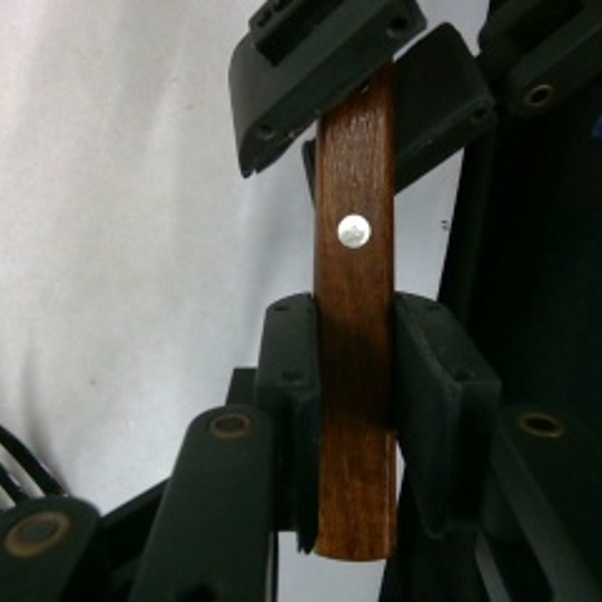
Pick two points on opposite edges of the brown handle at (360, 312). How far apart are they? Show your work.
Physical span ~ 1.1 cm
Edges: (320, 312), (390, 312)
Span in pixels = 390 - 320 = 70 px
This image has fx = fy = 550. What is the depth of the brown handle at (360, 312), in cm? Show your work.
Depth = focal length * physical span / span in pixels = 550 * 1.1 / 70 = 8.6 cm
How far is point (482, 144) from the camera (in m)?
0.18
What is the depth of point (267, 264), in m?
0.15
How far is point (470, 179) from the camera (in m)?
0.18
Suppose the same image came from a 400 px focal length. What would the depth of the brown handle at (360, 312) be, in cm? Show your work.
Depth = focal length * physical span / span in pixels = 400 * 1.1 / 70 = 6.3 cm
